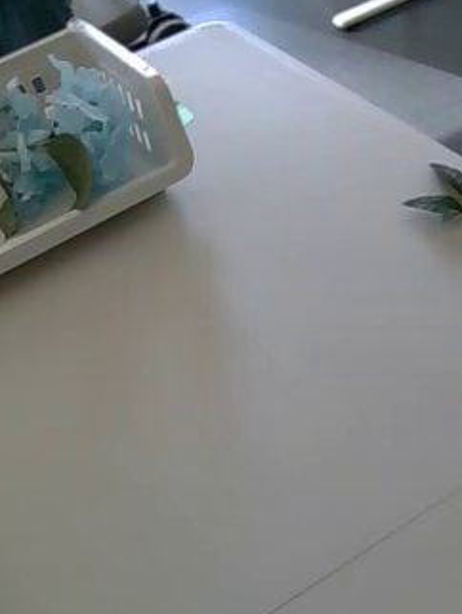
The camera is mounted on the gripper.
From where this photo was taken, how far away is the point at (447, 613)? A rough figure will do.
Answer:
Approximately 46 cm.
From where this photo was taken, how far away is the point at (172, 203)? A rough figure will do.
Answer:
Approximately 88 cm.
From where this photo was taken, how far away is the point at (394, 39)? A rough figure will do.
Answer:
Approximately 276 cm.
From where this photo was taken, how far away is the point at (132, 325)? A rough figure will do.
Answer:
Approximately 74 cm.
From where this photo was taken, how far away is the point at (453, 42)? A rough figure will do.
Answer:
Approximately 263 cm.
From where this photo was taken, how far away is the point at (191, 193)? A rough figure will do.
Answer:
Approximately 88 cm.
